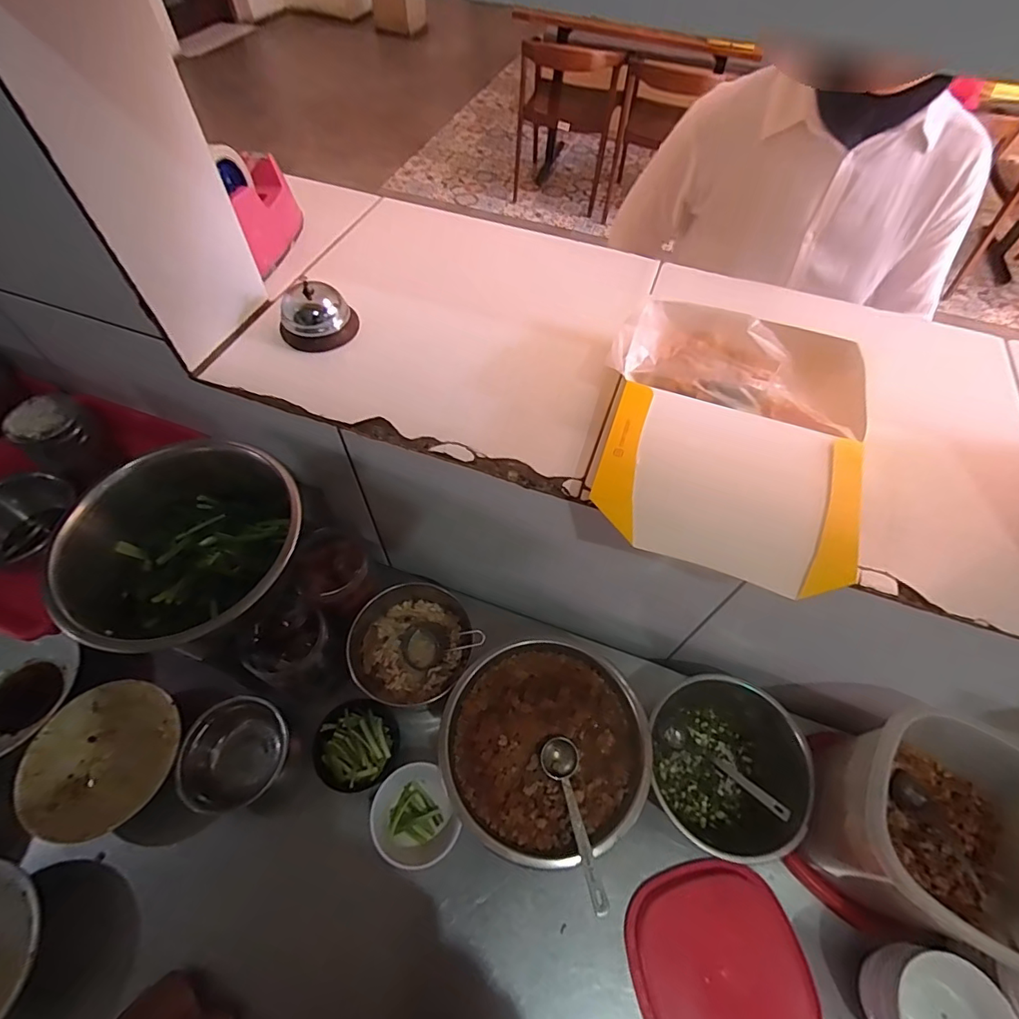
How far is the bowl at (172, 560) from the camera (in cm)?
48.7
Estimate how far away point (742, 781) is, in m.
0.509
